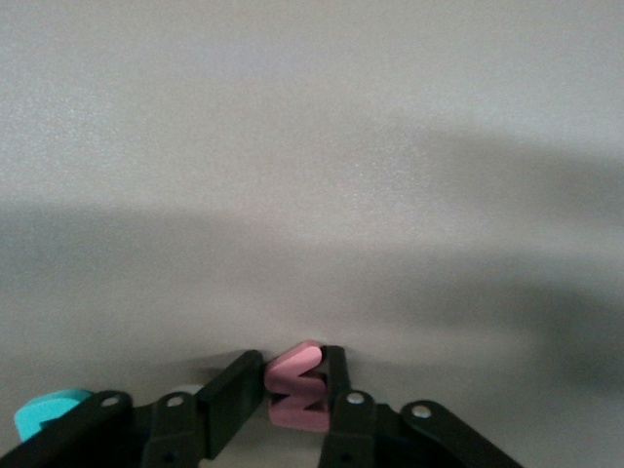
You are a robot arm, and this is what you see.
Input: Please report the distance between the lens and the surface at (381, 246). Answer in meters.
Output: Maybe 0.154 m.
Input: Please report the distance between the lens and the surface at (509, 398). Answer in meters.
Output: Maybe 0.167 m.
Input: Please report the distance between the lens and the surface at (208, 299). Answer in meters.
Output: Maybe 0.147 m.
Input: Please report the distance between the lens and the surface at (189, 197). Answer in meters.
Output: Maybe 0.143 m.
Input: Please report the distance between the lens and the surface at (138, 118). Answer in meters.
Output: Maybe 0.139 m.
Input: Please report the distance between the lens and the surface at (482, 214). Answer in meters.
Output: Maybe 0.158 m.
